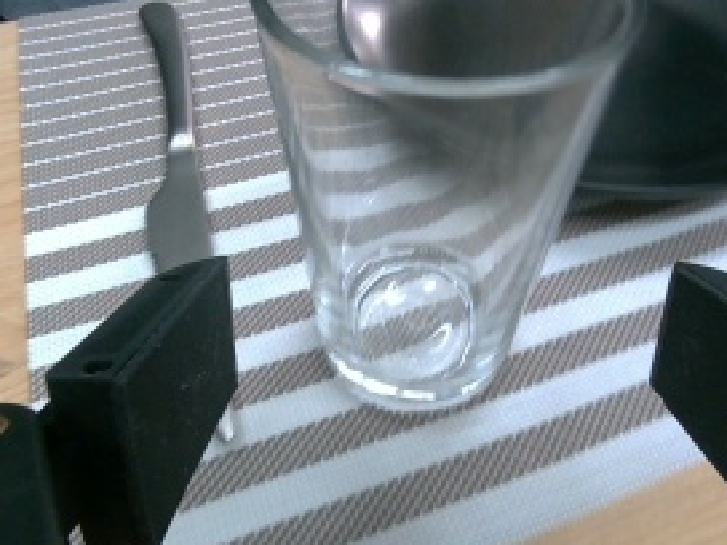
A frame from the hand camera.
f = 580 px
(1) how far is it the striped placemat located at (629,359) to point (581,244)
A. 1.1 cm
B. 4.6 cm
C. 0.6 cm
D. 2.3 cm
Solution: B.
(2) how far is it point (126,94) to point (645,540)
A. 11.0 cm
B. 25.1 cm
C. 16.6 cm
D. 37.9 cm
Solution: B.
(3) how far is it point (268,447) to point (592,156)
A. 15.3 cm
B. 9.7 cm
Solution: A.
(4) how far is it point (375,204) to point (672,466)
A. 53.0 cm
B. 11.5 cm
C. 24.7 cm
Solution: B.
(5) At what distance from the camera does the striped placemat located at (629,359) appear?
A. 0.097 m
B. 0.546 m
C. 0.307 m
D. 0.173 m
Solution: D.
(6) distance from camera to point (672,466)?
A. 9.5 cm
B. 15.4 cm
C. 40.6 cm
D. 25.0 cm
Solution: B.
